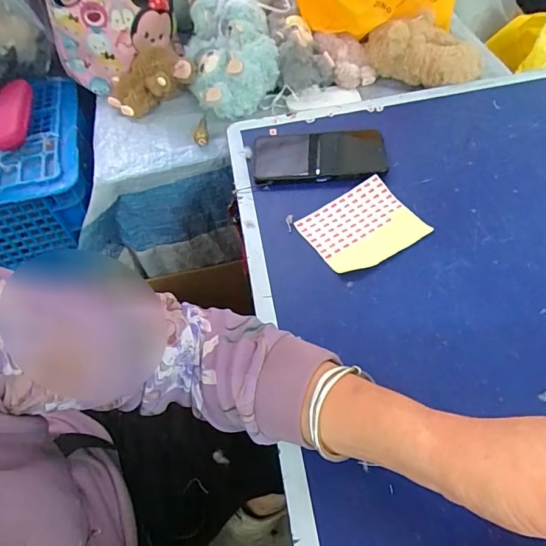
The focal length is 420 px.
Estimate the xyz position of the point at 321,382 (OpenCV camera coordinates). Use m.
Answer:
(0.035, 0.079, 0.298)

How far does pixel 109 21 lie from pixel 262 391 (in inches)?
22.16

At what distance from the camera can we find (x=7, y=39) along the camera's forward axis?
2.164ft

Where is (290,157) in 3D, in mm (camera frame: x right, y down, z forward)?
(24, -154, 554)

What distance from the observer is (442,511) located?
0.315m

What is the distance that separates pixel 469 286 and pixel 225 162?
36.2 cm

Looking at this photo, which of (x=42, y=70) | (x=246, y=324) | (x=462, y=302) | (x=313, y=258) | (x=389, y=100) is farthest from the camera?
(x=42, y=70)

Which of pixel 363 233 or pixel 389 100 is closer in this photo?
pixel 363 233

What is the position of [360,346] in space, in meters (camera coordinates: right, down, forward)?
(0.083, 0.071, 0.396)

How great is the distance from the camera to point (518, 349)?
0.377 metres

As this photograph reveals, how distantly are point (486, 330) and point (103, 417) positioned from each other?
0.414 metres

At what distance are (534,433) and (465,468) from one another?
41 millimetres

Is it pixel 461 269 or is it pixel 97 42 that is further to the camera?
pixel 97 42

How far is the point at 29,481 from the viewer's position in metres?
0.254

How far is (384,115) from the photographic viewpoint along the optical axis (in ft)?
1.886

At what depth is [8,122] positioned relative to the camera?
1.969ft

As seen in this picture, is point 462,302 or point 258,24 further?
point 258,24

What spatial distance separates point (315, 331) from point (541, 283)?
234 millimetres

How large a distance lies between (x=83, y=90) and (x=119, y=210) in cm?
22.2

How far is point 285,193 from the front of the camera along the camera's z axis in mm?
508

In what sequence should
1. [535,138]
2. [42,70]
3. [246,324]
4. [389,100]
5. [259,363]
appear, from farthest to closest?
[42,70], [389,100], [535,138], [246,324], [259,363]

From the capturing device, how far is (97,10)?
57.4 cm

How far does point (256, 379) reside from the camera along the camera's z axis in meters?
0.315
